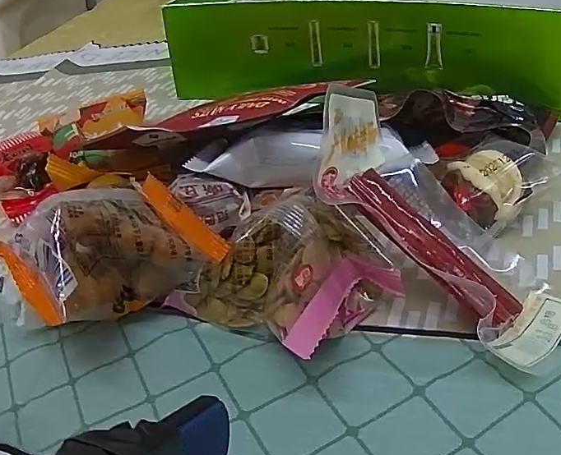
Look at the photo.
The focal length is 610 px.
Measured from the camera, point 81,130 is 34.7 cm away.
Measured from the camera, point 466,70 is 33.4 cm away.
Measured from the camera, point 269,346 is 21.8 cm away.
